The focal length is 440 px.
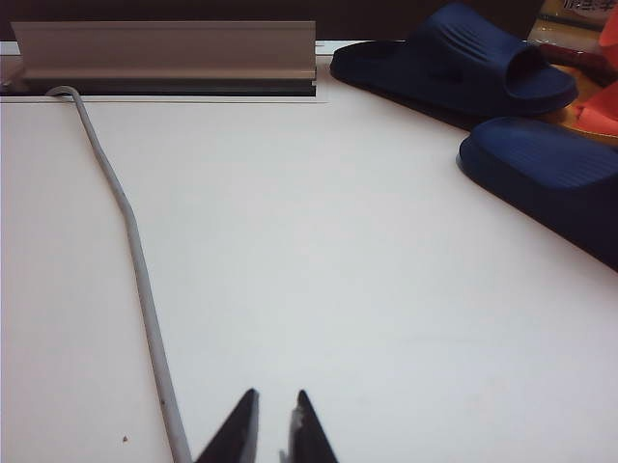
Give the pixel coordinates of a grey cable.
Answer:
(136, 250)

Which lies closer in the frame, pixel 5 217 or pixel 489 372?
pixel 489 372

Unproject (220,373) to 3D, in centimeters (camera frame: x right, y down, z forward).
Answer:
(-4.7, 7.2, 22.1)

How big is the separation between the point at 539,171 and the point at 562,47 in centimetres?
21.1

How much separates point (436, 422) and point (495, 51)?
0.34 m

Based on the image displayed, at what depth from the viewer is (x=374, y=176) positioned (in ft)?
1.20

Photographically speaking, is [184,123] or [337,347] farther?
[184,123]

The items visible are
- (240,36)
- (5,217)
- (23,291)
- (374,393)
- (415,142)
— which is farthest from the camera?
(240,36)

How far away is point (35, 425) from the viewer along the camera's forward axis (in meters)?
0.20

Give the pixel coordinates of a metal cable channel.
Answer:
[163, 48]

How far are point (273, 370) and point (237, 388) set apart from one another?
2.0cm

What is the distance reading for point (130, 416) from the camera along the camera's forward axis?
0.20 meters

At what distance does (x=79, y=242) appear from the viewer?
0.30 m

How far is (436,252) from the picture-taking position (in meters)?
0.29

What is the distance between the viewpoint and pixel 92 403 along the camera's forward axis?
0.688 ft

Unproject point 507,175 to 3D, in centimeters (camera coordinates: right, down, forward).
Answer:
(14.4, -4.1, 32.8)

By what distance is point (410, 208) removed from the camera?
32.9cm

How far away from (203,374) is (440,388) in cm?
11.8

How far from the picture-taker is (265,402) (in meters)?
0.21
